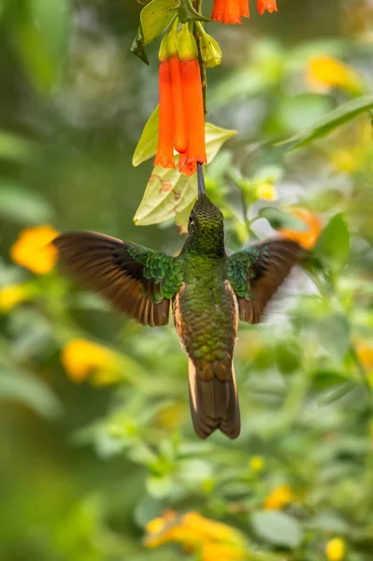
> Order the hummingbird and the blurred yellow blossom near (197,536) by distance to the camera: which is closest?
The hummingbird.
> How far does the orange flower cluster near (180,103) extend at its longest? (Unit: cm) Round it. Don't use digits.
Five centimetres.
> longest dimension the blurred yellow blossom near (197,536)
(Unit: cm) Round it. Don't use digits.
Five centimetres.
> What does the pale green bract near (173,182) measure across? (Unit: cm) Round it. Don't use digits.
Three centimetres.
